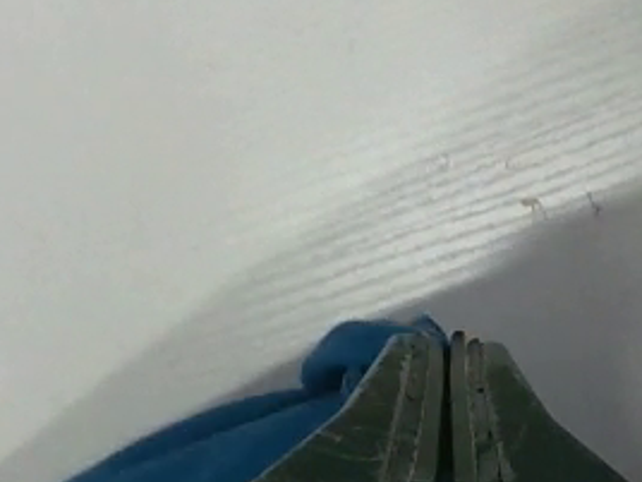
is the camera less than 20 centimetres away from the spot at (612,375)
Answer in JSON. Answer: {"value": false}
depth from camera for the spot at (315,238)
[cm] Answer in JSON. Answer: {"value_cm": 27.3}
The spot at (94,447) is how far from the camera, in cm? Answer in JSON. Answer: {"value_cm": 31.5}
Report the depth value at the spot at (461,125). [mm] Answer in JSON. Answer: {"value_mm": 250}
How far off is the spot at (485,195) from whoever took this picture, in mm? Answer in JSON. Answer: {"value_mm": 250}
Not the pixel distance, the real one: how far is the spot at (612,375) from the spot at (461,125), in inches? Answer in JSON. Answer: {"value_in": 3.0}
